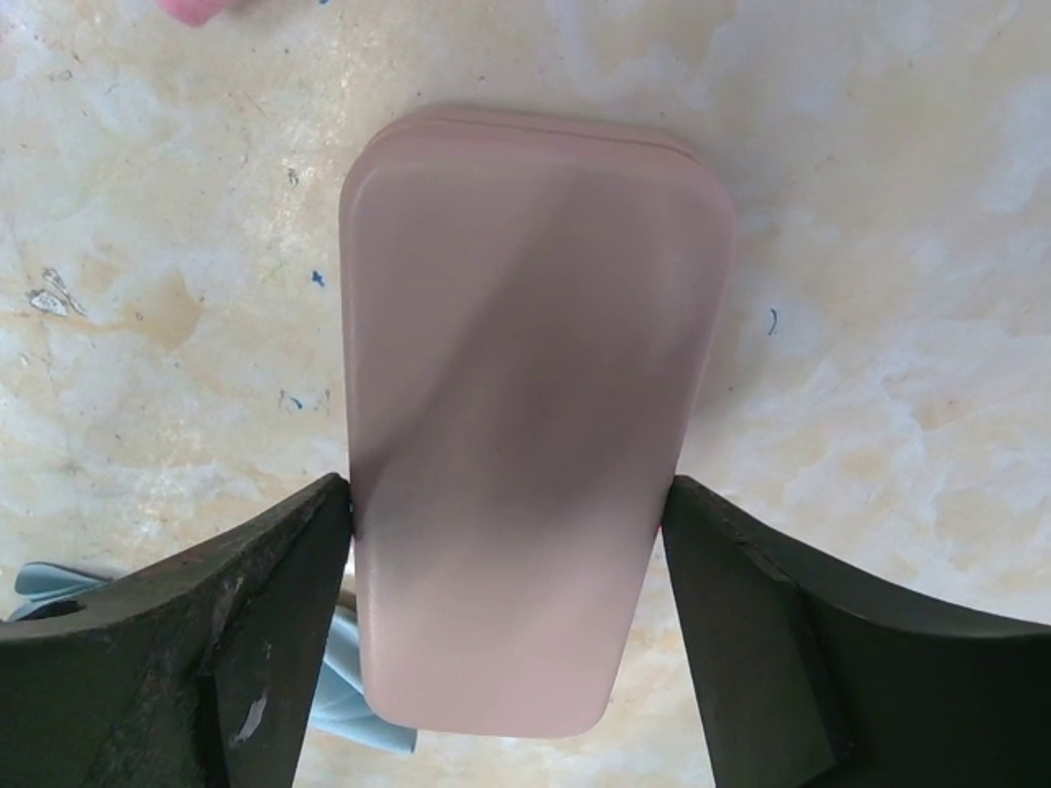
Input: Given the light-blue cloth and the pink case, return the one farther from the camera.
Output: The light-blue cloth.
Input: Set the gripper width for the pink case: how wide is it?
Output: 68mm.
